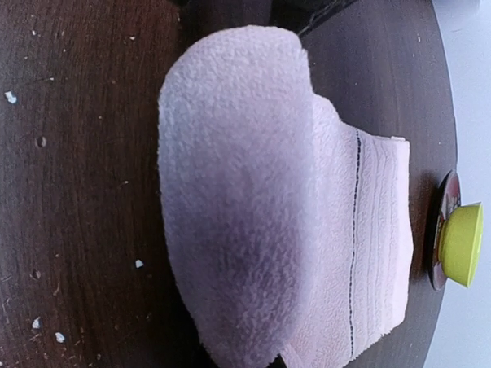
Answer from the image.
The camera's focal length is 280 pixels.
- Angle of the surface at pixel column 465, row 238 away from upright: 18°
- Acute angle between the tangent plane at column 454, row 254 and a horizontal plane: 73°
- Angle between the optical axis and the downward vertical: 36°
